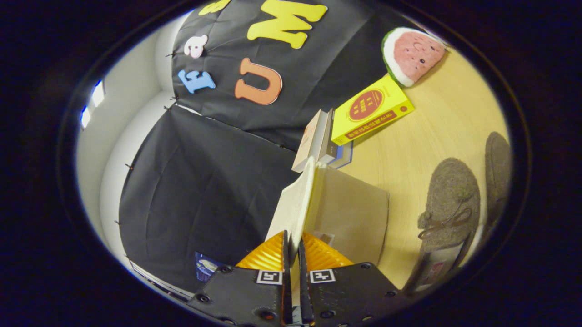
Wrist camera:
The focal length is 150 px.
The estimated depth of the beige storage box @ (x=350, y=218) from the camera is 16.2 cm.
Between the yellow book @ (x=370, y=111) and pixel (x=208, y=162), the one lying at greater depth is pixel (x=208, y=162).
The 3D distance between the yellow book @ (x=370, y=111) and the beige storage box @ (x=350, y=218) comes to 31.8 cm.
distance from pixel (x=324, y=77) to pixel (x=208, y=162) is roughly 97.9 cm
